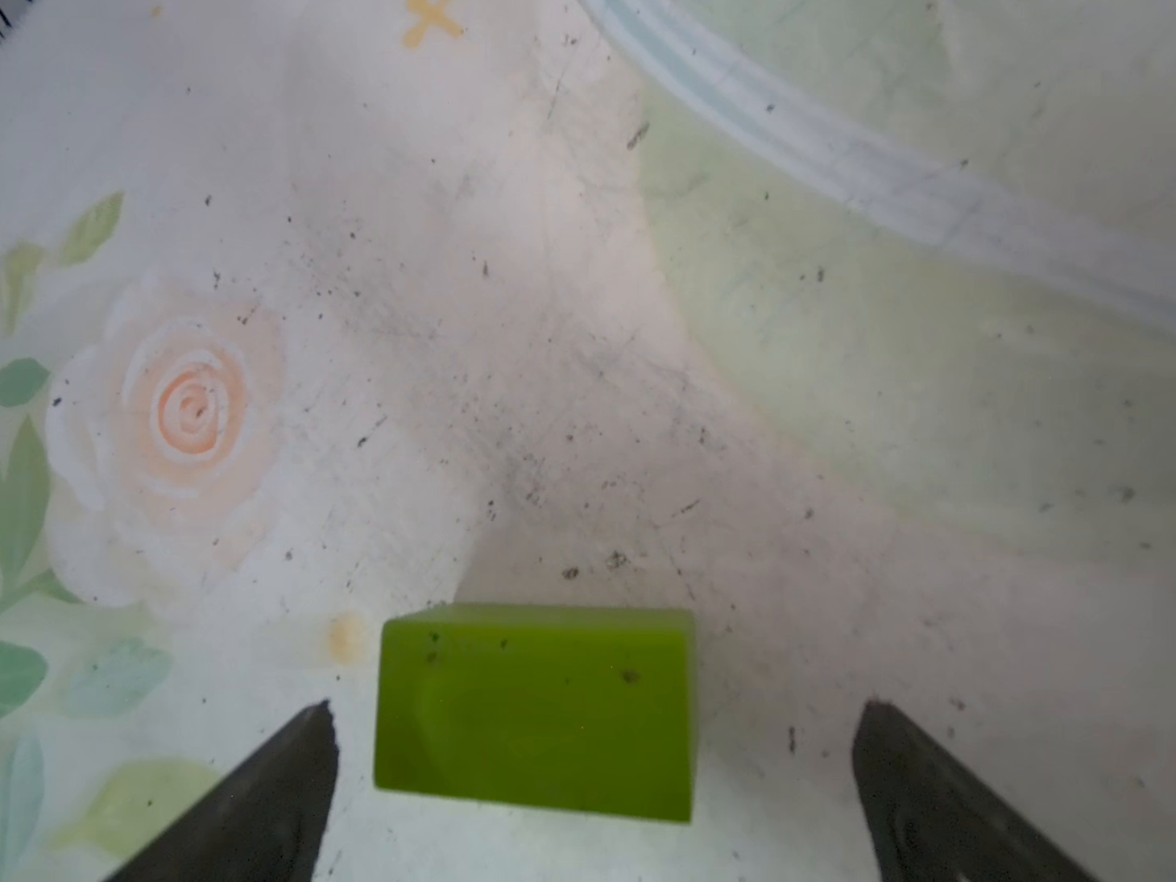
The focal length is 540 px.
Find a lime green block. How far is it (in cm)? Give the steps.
Pixel: (533, 702)
Opposite edges: (379, 696), (695, 716)
Size in pixels = √((695 − 379)² + (716 − 696)²) = 317 px
Physical size ≈ 6.0 cm
Depth = focal length × physical size ÷ size in pixels = 540 × 6.0 ÷ 317 = 10.2 cm
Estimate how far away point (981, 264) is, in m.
0.121
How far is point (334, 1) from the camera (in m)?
0.175
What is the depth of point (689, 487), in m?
0.127
